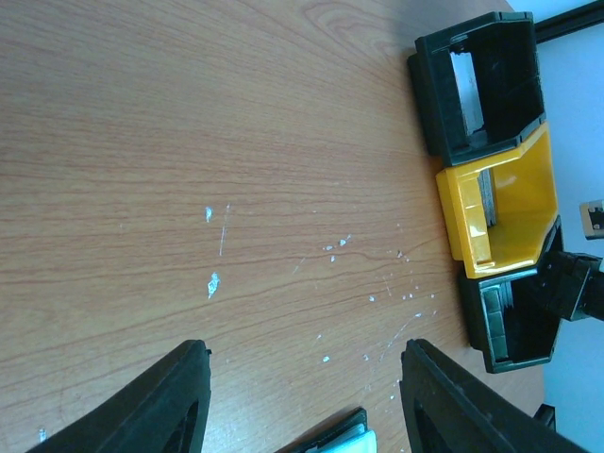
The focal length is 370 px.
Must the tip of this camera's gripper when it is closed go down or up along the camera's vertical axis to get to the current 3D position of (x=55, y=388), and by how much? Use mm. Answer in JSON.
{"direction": "down", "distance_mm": 30}

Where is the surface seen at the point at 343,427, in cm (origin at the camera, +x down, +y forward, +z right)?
(14.5, 26.5, 3.3)

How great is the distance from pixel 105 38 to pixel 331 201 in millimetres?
169

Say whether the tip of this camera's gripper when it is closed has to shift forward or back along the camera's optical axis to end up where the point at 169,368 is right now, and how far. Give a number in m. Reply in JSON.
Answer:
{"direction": "back", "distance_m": 0.019}

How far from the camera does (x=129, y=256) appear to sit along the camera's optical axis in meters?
0.170

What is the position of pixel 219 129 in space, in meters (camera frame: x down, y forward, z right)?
(-0.055, 0.208, -0.045)

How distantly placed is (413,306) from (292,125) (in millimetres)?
211

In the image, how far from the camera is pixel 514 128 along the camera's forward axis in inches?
15.31

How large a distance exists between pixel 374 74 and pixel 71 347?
297 millimetres

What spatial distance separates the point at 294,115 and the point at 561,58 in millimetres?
695

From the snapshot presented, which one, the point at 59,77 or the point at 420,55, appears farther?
the point at 420,55

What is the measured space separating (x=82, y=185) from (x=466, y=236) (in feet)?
1.146

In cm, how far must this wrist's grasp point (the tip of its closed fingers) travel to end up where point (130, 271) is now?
11.1

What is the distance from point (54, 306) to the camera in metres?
0.149

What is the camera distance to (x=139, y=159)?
0.176m

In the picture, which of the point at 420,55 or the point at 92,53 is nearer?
the point at 92,53

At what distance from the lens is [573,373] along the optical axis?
2.263 ft

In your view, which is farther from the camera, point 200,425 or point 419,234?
point 419,234

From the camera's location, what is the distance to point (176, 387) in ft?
0.248

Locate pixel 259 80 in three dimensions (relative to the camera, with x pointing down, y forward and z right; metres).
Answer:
(-0.092, 0.230, -0.025)

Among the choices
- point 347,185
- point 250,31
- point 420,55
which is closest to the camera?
point 250,31

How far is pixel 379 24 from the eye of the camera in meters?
0.332

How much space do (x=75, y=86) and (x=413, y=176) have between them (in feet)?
0.963

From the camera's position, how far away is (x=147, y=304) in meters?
0.175

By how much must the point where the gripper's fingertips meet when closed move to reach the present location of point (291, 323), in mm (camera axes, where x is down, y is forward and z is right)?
(27, 145, -6)

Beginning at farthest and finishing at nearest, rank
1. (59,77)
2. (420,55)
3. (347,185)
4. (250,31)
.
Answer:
1. (420,55)
2. (347,185)
3. (250,31)
4. (59,77)

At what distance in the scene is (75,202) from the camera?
15.6 cm
